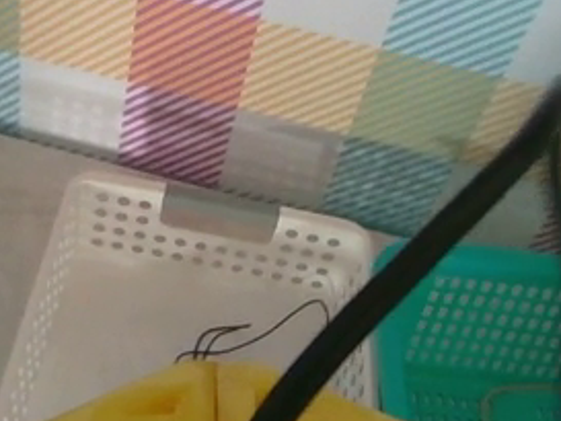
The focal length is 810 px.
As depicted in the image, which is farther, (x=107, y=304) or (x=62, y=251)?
(x=107, y=304)

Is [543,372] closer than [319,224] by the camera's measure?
No

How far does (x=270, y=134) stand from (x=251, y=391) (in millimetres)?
558

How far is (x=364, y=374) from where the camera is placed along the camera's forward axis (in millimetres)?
502

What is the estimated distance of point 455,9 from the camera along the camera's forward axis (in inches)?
21.01

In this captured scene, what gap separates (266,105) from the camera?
24.24 inches

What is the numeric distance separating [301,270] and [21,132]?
0.880 feet

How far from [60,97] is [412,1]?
0.29 m

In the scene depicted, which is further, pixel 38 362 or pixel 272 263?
pixel 272 263

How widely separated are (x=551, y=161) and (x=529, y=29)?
125 millimetres

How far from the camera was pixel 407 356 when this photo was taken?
589 mm

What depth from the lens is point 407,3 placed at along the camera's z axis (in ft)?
1.75

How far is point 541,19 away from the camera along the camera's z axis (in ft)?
1.75

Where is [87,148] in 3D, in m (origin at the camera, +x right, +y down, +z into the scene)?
(-0.164, -0.052, 0.674)

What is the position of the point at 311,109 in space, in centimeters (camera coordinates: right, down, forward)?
(2.3, -7.7, 61.4)

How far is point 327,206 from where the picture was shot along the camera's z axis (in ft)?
2.27

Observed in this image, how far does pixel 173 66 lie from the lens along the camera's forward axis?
59.8 cm
